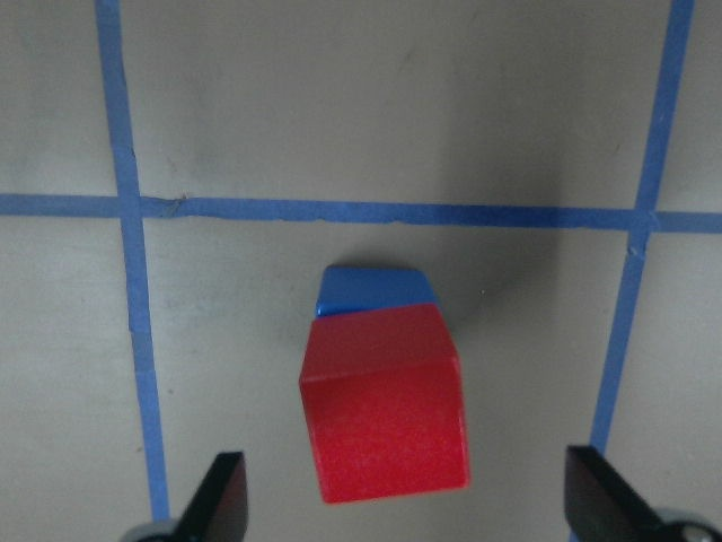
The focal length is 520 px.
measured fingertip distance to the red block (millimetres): 28
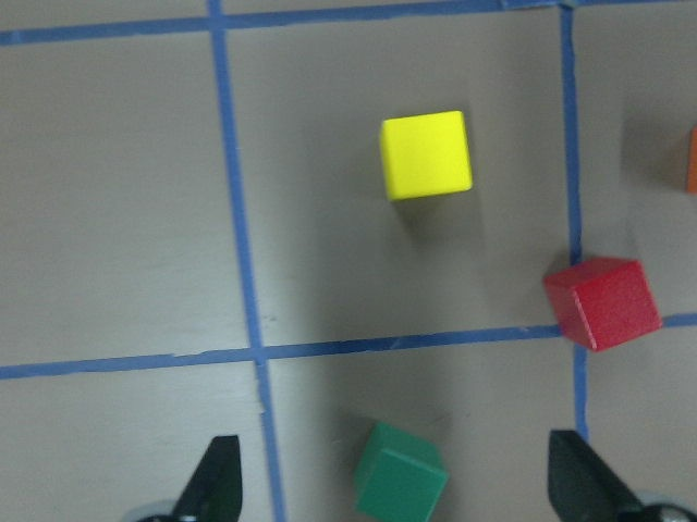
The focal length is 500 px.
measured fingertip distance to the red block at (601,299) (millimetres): 267
